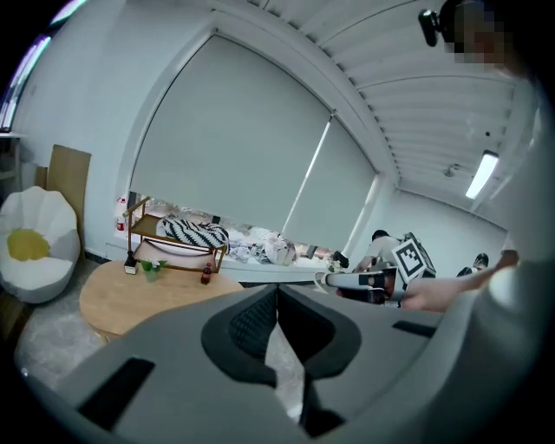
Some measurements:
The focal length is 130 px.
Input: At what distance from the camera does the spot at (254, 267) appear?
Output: Approximately 136.8 cm.
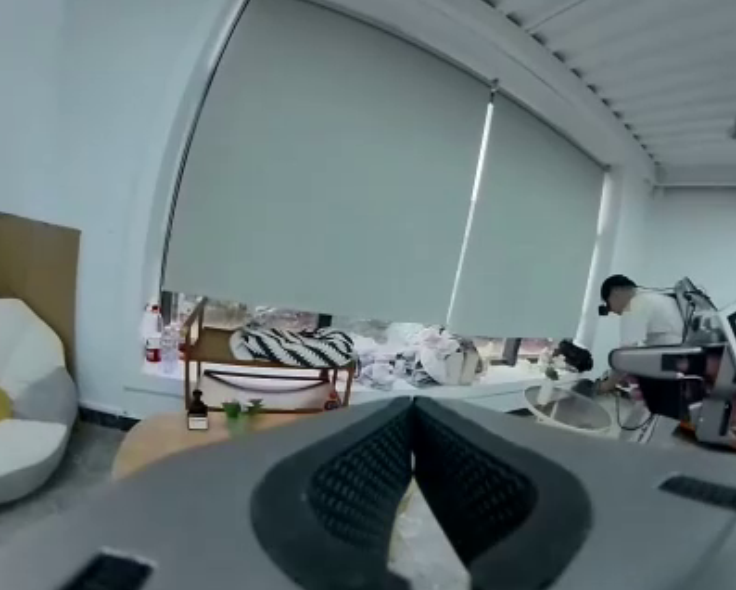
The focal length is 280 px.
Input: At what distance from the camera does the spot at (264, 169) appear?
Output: Approximately 137.9 cm.
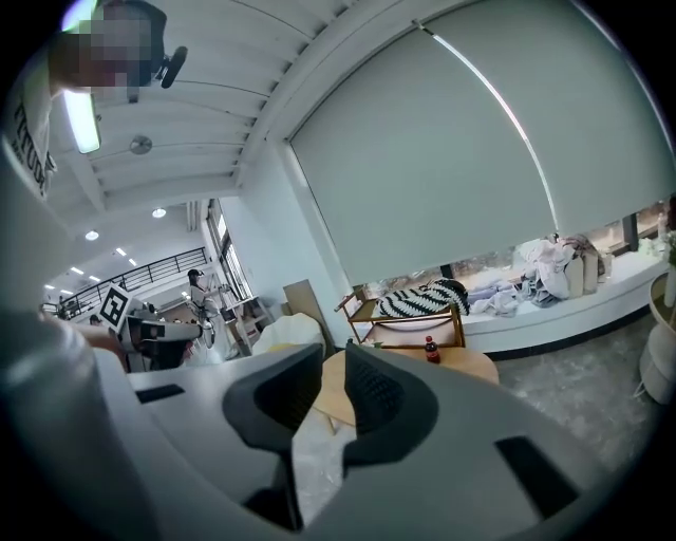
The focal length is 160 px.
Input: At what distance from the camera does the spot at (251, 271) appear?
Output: Approximately 273.5 cm.
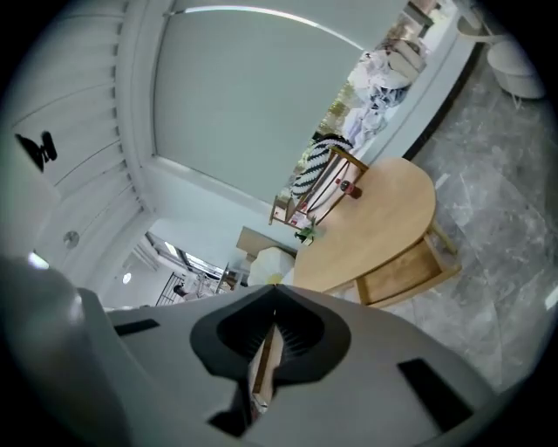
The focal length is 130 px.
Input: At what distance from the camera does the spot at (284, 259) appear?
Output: Approximately 165.1 cm.
